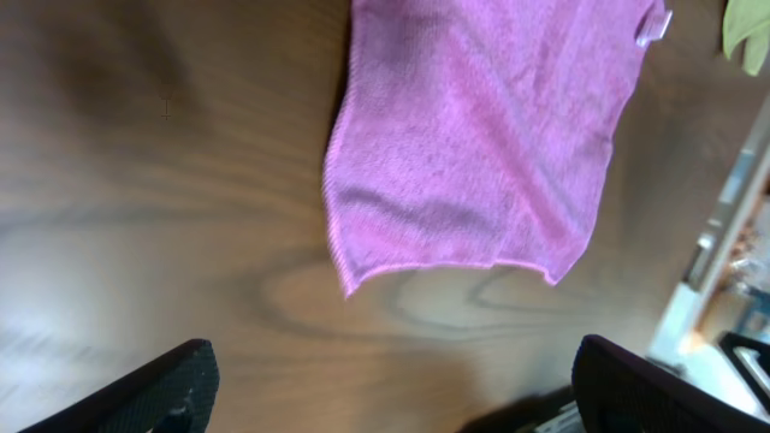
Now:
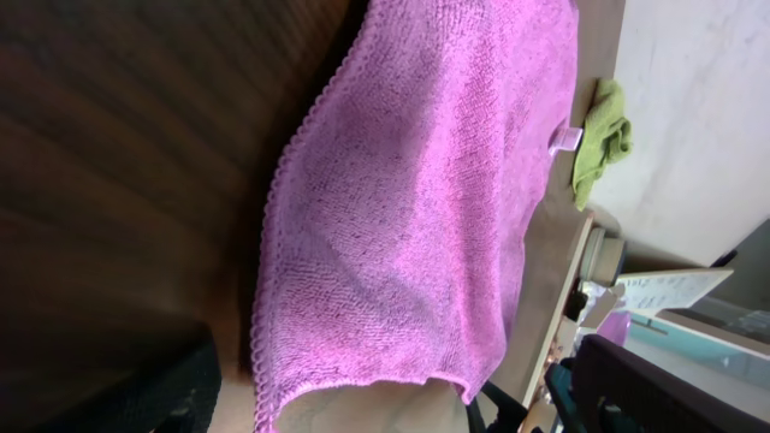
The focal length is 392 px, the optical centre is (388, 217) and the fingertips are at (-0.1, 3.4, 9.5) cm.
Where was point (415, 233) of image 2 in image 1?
[448, 168]
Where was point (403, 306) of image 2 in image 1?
[443, 217]
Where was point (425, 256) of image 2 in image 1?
[466, 180]
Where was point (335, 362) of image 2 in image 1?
[399, 254]
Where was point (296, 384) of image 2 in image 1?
[375, 265]
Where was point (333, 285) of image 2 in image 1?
[375, 213]
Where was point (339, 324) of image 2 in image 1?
[387, 233]
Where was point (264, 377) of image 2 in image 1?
[345, 263]
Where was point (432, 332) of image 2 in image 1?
[479, 231]
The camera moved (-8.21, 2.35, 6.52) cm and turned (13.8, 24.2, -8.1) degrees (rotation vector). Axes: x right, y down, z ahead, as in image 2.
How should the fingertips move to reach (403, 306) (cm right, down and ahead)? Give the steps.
Same point in image 1: (443, 217)
Lens distortion: small
Corrected for the turn = (443, 217) rotated by (-13.8, -24.2, 8.1) degrees = (265, 312)
Parallax in x = 265 - 403 = -138 px
Pixels from centre = 265 - 388 = -123 px
Depth = (focal length * move right - pixels from centre * move ahead) / parallax = (392 * (-8.21) - (-123) * 6.52) / (-138) = (-3218.32 - (-801.96)) / (-138) = -2416.36 / (-138) = 17.5 cm
Right of the camera = (x - centre x) * depth / focal length = (403 - 388) * 17.5 / 392 = 0.7 cm
Down from the camera = (y - centre y) * depth / focal length = (306 - 217) * 17.5 / 392 = 4.0 cm
From the fingertips = (right, down, depth) - fingertips = (0.7, 4.0, 17.5) - (-0.1, 3.4, 9.5) = (0.8, 0.6, 8.0) cm
Would closing now pinch that exact spot? no
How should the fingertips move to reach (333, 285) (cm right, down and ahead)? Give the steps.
Same point in image 1: (375, 213)
Lens distortion: small
Corrected for the turn = (375, 213) rotated by (-13.8, -24.2, 8.1) degrees = (186, 300)
Parallax in x = 186 - 333 = -147 px
Pixels from centre = 186 - 388 = -202 px
Depth = (focal length * move right - pixels from centre * move ahead) / parallax = (392 * (-8.21) - (-202) * 6.52) / (-147) = (-3218.32 - (-1317.04)) / (-147) = -1901.28 / (-147) = 12.9 cm
Right of the camera = (x - centre x) * depth / focal length = (333 - 388) * 12.9 / 392 = -1.8 cm
Down from the camera = (y - centre y) * depth / focal length = (285 - 217) * 12.9 / 392 = 2.2 cm
From the fingertips = (right, down, depth) - fingertips = (-1.8, 2.2, 12.9) - (-0.1, 3.4, 9.5) = (-1.7, -1.2, 3.4) cm
Would closing now pinch that exact spot? no
